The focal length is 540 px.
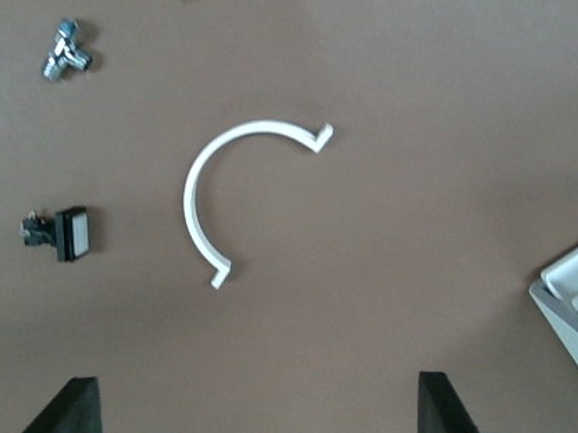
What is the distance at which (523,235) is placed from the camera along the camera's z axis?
1.842ft

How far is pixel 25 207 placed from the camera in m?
0.55

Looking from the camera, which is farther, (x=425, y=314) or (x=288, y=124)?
(x=425, y=314)

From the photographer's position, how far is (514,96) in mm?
527

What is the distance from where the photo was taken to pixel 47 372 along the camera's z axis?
593 millimetres

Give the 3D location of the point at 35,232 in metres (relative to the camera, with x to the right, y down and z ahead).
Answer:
(-0.252, 0.015, 0.540)

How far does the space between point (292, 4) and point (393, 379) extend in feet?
1.34

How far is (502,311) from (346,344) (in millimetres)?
171

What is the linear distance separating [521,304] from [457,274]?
0.08 meters

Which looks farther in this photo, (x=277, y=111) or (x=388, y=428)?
(x=388, y=428)

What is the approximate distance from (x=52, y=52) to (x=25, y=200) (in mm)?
154

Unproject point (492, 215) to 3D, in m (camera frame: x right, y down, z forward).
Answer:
(0.211, -0.001, 0.556)

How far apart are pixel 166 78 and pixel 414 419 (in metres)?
0.45

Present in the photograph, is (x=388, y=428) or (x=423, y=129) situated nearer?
(x=423, y=129)

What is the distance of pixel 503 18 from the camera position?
509 millimetres

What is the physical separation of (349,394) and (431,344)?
0.346ft

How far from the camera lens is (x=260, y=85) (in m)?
0.52

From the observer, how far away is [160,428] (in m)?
0.61

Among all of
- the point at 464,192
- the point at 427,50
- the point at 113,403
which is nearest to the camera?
the point at 427,50

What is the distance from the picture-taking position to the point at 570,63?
0.52 meters

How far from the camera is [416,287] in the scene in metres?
0.57

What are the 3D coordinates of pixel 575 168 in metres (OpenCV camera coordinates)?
(0.295, -0.049, 0.545)

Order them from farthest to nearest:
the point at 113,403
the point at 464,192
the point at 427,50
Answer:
the point at 113,403 → the point at 464,192 → the point at 427,50
